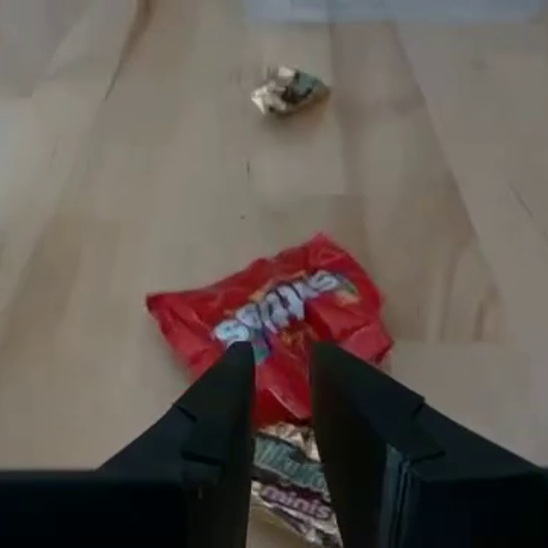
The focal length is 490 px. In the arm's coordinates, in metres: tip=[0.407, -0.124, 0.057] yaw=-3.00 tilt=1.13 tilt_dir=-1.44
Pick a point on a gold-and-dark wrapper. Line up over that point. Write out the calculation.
Gold-and-dark wrapper: pixel (286, 472)
Spot straight below the gripper: (264, 443)
Gap right in the image ≈ 0.006 m
Gap up in the image ≈ -0.008 m
Image right, in the arm's axes = (cos(yaw), sin(yaw)) = (cos(-3.00), sin(-3.00)) = (-0.990, -0.141)
Image up, in the arm's axes = (-sin(yaw), cos(yaw)) = (0.141, -0.990)
Move = gap right * image right + gap up * image up = 0.006 * (-0.990, -0.141) + (-0.008) * (0.141, -0.990) = (-0.007, 0.007) m
Target = tip + move = (0.407, -0.124) + (-0.007, 0.007) = (0.400, -0.117) m
Length of the move = sqrt((-0.007)^2 + 0.007^2) = 0.010 m
Already lined up (within 0.02 m)? 0.010 < 0.02, so yes
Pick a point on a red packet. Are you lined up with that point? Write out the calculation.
Red packet: pixel (276, 315)
Spot straight below the gripper: (264, 443)
Gap right in the image ≈ 0.006 m
Gap up in the image ≈ 0.040 m
Image right, in the arm's axes = (cos(yaw), sin(yaw)) = (cos(-3.00), sin(-3.00)) = (-0.990, -0.141)
Image up, in the arm's axes = (-sin(yaw), cos(yaw)) = (0.141, -0.990)
Move = gap right * image right + gap up * image up = 0.006 * (-0.990, -0.141) + 0.040 * (0.141, -0.990) = (0.000, -0.040) m
Target = tip + move = (0.407, -0.124) + (0.000, -0.040) = (0.407, -0.164) m
Length of the move = sqrt(0.000^2 + (-0.040)^2) = 0.040 m
Lined up (within 0.02 m)? 0.040 >= 0.02, so no
